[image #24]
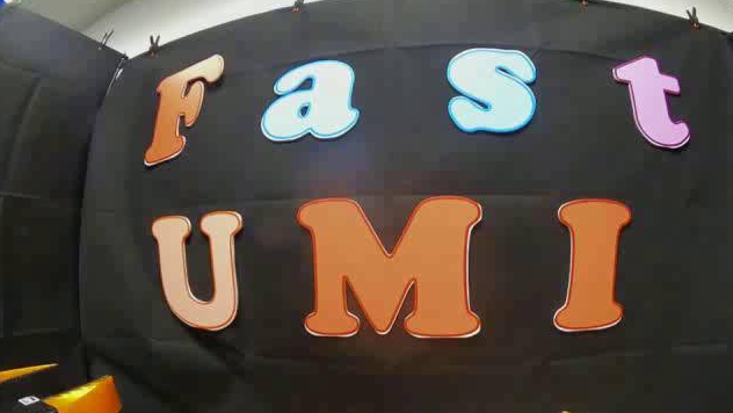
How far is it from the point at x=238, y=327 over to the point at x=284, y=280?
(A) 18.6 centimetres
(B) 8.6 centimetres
A
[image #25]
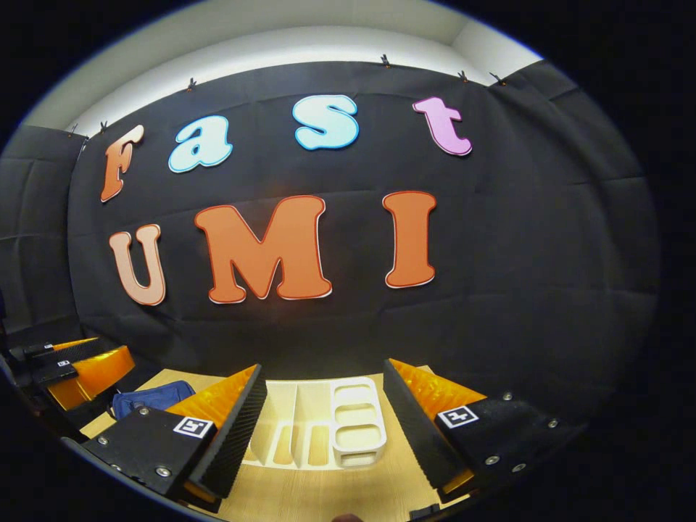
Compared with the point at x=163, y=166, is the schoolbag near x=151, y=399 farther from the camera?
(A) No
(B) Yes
A
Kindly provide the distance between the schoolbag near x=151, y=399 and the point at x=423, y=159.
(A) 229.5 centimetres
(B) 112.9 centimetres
B
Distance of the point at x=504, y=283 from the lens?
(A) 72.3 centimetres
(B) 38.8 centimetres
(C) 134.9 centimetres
A
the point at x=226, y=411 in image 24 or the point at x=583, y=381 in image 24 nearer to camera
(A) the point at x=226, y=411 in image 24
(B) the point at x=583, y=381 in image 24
B
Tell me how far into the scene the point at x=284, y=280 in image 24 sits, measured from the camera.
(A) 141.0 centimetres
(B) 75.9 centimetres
B
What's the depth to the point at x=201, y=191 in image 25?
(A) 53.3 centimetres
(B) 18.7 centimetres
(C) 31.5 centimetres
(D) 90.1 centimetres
A
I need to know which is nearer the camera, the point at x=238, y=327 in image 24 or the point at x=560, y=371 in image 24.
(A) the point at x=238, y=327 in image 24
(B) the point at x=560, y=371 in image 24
B
